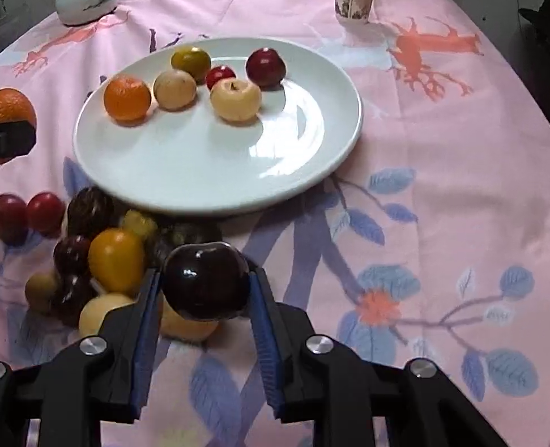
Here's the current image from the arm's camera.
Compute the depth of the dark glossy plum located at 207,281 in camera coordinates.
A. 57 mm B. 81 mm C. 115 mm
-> C.
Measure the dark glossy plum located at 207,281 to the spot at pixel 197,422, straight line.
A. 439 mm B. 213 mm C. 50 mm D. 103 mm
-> D.
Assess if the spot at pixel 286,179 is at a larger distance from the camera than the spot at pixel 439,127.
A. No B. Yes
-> A.
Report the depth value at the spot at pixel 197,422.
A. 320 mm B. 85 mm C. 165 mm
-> C.
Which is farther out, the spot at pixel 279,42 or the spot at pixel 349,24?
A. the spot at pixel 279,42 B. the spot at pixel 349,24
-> B.
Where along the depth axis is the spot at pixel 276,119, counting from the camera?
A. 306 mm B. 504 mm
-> A.
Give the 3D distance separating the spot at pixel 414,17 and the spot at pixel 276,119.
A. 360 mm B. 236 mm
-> A.
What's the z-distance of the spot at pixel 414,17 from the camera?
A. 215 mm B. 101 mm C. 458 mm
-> C.
